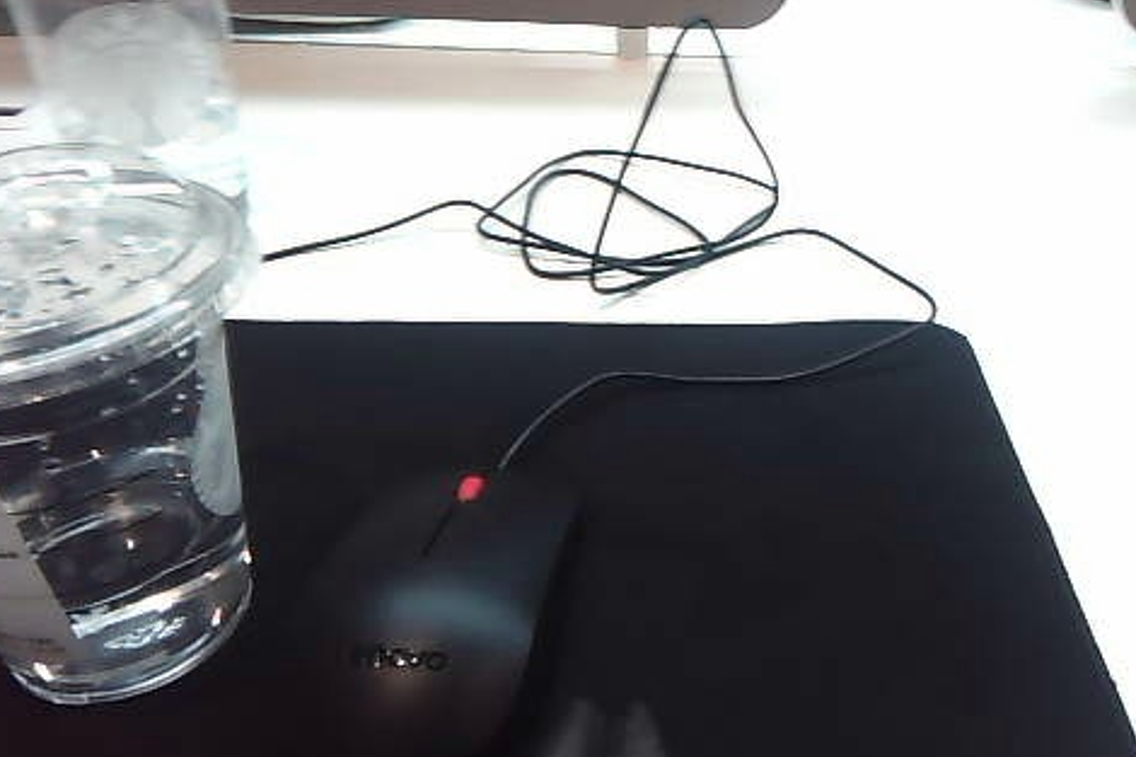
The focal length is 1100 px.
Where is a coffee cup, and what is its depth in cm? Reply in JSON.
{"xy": [78, 426], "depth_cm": 22.3}
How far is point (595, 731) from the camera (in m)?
0.265
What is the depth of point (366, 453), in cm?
35.2
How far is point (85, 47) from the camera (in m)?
0.418
